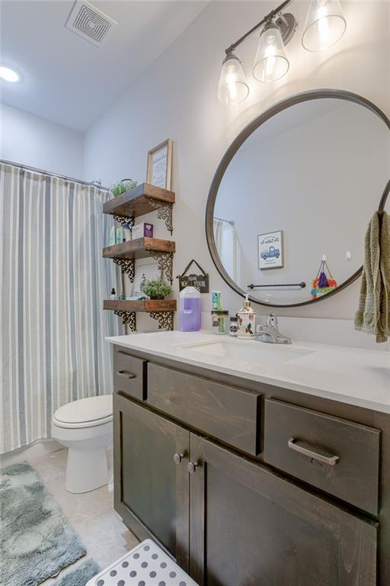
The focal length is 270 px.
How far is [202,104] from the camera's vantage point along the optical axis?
1576mm

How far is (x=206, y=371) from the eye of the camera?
82 cm

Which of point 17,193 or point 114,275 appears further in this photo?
point 114,275

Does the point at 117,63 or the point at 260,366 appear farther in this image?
the point at 117,63

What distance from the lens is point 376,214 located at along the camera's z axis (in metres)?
0.66

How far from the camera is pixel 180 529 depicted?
0.89 meters

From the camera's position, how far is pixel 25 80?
209 centimetres

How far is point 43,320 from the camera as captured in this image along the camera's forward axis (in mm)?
1896

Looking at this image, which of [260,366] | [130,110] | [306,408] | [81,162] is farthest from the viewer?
[81,162]

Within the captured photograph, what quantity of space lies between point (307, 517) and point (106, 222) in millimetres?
2155

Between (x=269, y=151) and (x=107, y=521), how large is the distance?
1925 mm

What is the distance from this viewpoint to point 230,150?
4.56 ft

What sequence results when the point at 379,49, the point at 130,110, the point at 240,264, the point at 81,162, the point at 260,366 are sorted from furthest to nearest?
the point at 81,162, the point at 130,110, the point at 240,264, the point at 379,49, the point at 260,366

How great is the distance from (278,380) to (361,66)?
3.75ft

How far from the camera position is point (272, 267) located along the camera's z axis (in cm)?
126

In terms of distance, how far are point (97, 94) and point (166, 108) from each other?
2.81 feet

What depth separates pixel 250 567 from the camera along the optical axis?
701mm

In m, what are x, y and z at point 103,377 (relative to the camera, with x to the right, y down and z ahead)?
(-0.71, 0.65, 2.12)

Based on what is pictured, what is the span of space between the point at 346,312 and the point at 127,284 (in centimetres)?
164

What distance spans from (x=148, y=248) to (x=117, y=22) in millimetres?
1371

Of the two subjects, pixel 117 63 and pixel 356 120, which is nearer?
pixel 356 120

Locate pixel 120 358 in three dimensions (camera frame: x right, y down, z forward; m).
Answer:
(-0.32, 0.28, 1.19)

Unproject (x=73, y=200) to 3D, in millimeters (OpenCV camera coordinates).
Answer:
(-906, -690, 2047)
